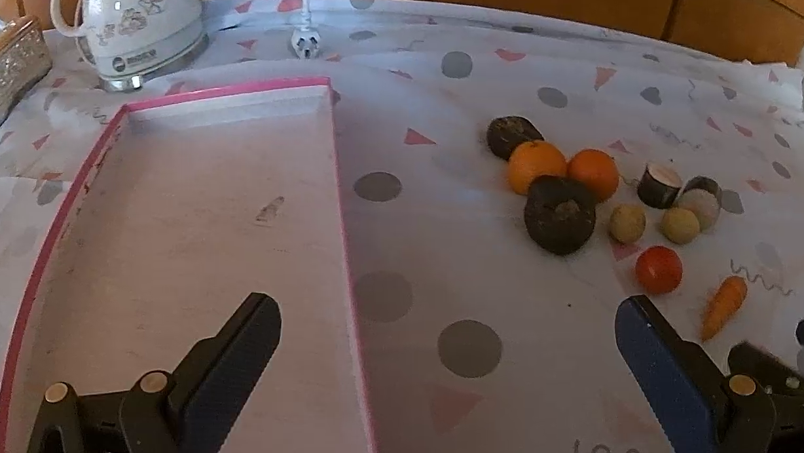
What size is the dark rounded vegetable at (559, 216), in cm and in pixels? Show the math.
Real span ≈ 4.6 cm
Edge pixels: (552, 252), (567, 178)
Apparent span = √((567 − 552)² + (252 − 178)²) = 76 px
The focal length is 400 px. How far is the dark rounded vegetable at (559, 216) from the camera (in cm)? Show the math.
Distance from the camera = focal length × real span / apparent span = 400 × 4.6 / 76 = 24.2 cm
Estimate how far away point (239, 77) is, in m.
0.328
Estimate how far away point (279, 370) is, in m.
0.155
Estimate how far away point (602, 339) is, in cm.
18.9
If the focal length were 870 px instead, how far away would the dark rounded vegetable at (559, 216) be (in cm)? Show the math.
Distance from the camera = focal length × real span / apparent span = 870 × 4.6 / 76 = 52.7 cm
